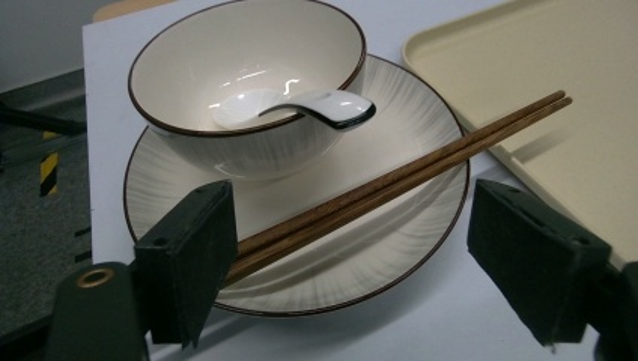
The spot at (605, 44) and the spot at (63, 142): which is further from the camera?
1) the spot at (605, 44)
2) the spot at (63, 142)
2
Which one is more distant from the lens: the spot at (223, 187) or the spot at (443, 294)?
1) the spot at (223, 187)
2) the spot at (443, 294)
2
Compute the depth of the spot at (113, 77) in camera coordinates.
1) 58.8 cm
2) 40.7 cm
3) 28.2 cm
4) 19.6 cm
3
Which is closer to where the photo was taken from, the spot at (503, 239) or the spot at (455, 128)?
1) the spot at (503, 239)
2) the spot at (455, 128)
1
I want to know how far the spot at (223, 187) is from the spot at (113, 77).
1) 54.6 cm
2) 26.3 cm
2
